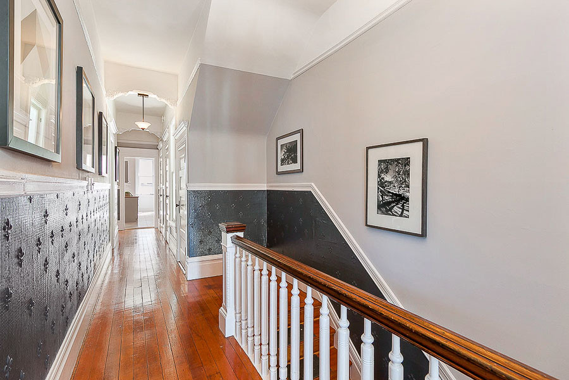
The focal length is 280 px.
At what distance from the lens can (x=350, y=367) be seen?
94.4 inches

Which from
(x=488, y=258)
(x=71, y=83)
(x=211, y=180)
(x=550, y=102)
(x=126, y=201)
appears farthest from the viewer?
(x=126, y=201)

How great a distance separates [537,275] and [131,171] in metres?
12.6

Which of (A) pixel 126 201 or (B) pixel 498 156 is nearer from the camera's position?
(B) pixel 498 156

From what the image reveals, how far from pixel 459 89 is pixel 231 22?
80.3 inches

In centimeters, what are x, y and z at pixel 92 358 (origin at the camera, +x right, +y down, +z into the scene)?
(-137, 120, 201)

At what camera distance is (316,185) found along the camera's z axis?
282 cm

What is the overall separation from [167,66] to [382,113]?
3.35m

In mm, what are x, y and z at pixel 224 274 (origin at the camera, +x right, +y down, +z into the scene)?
(-495, 700, 2344)

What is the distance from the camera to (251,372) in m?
1.88

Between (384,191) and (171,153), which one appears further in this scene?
(171,153)

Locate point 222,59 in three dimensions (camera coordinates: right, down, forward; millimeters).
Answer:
(-631, -1329, 2893)

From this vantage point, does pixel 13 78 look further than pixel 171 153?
No

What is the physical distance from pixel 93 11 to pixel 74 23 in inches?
43.4

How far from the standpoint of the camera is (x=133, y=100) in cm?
544

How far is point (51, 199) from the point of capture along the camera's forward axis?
1.35 metres

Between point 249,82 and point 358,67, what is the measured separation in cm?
137

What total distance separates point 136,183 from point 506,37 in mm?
12645

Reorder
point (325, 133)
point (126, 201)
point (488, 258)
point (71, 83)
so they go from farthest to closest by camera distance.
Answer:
point (126, 201)
point (325, 133)
point (71, 83)
point (488, 258)

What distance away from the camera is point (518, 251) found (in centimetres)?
133

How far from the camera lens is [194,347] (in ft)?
7.08

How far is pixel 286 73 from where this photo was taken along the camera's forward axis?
3.20 metres

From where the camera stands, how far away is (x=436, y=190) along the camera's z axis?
5.55ft
